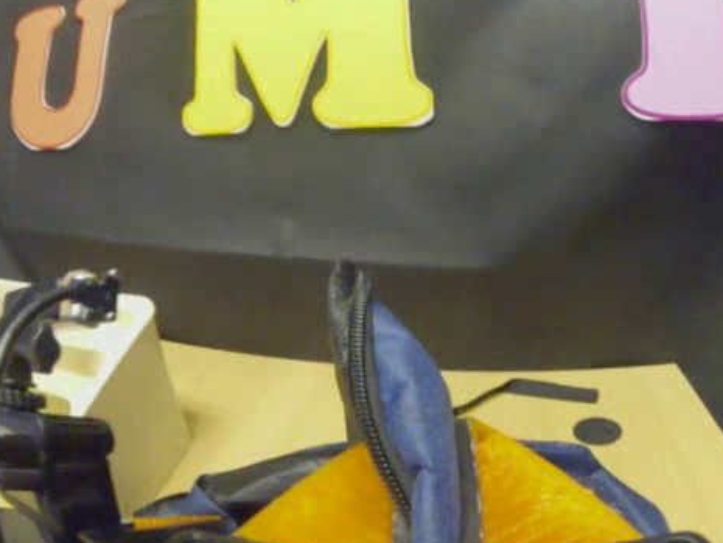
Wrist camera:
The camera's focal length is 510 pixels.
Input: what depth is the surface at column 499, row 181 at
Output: 0.524 m
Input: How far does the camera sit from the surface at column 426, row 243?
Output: 0.575 m
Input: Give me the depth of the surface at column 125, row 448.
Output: 0.383 m
